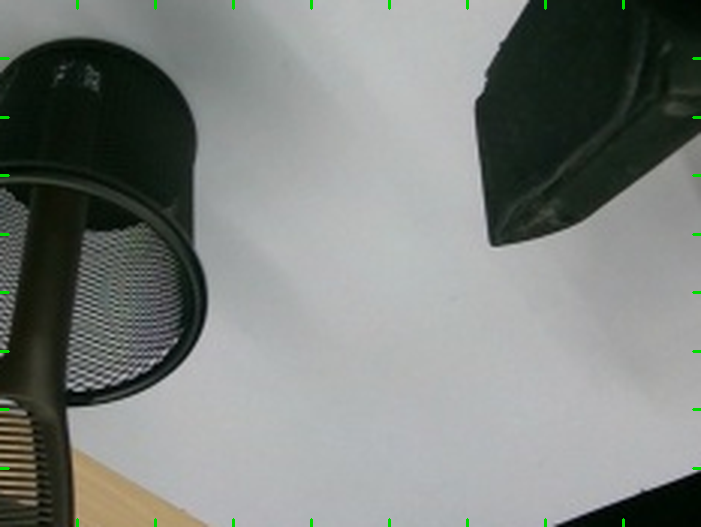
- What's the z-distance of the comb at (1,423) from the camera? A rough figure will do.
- 15 centimetres
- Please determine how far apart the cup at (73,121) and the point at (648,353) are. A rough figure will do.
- 34 centimetres
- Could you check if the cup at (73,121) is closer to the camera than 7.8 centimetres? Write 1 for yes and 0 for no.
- 0
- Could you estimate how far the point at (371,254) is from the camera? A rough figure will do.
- 31 centimetres
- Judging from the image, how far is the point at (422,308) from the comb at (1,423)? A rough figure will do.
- 23 centimetres
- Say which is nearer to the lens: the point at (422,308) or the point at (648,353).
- the point at (422,308)
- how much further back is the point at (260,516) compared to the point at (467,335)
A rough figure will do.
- 8 centimetres
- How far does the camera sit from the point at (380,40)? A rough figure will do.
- 25 centimetres
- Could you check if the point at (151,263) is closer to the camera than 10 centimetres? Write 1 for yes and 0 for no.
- 0
